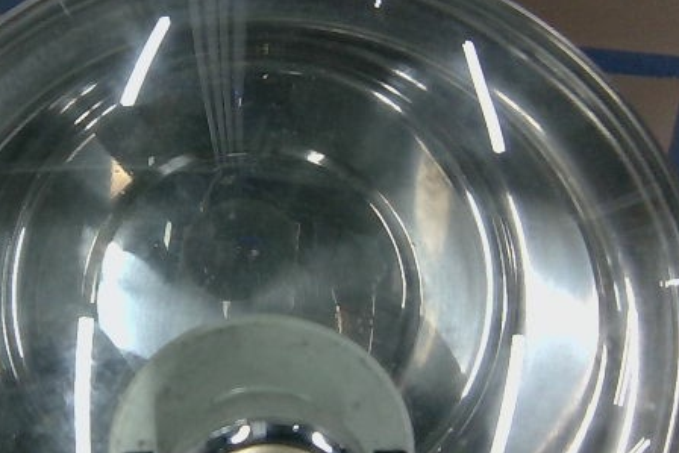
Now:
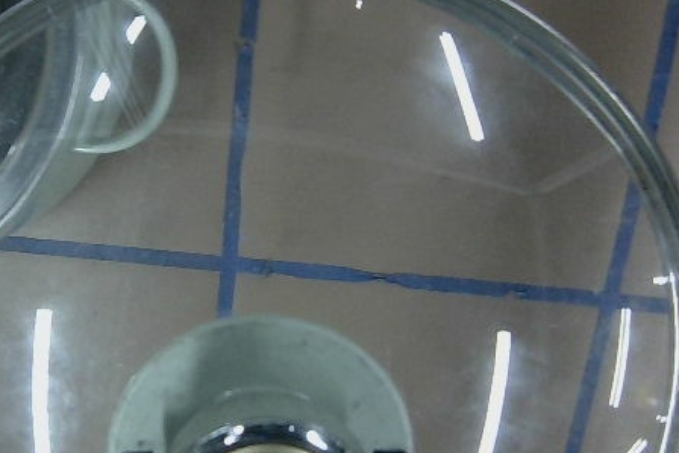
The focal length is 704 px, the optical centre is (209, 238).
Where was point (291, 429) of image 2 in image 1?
moved
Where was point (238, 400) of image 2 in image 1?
moved
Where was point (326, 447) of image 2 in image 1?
moved
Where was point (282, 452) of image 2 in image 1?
moved
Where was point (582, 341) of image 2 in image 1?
out of view
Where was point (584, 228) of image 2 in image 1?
out of view
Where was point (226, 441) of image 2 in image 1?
moved
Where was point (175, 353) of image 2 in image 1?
moved
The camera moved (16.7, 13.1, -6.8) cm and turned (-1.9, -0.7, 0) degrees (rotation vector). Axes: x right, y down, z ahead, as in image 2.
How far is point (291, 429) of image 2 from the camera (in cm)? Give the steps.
Same point in image 1: it moved, so can't triangulate
Depth by eye ≈ 13.7 cm
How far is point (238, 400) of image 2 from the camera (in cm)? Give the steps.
Same point in image 1: it moved, so can't triangulate
Depth by eye ≈ 14.8 cm
